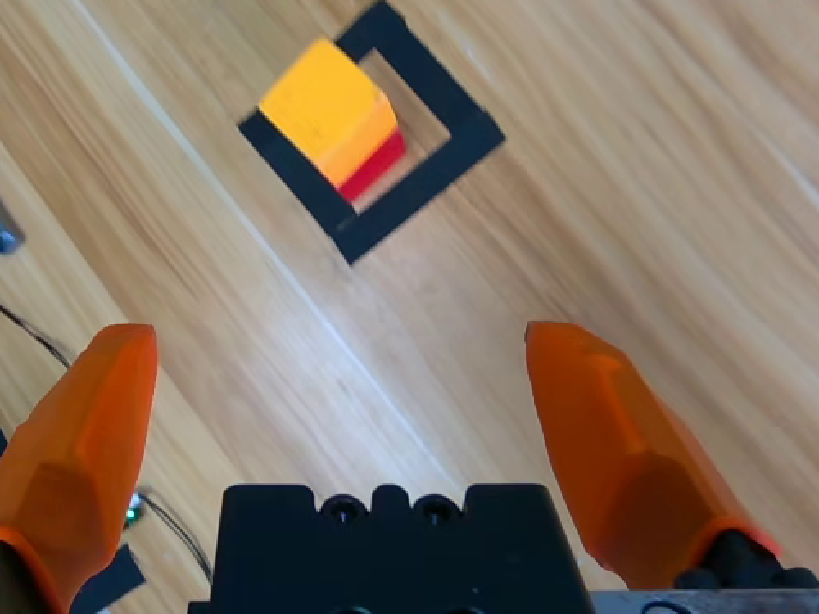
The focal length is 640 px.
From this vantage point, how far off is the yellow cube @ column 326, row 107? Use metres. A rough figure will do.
0.26 m
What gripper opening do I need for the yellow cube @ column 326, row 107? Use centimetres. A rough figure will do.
5 cm
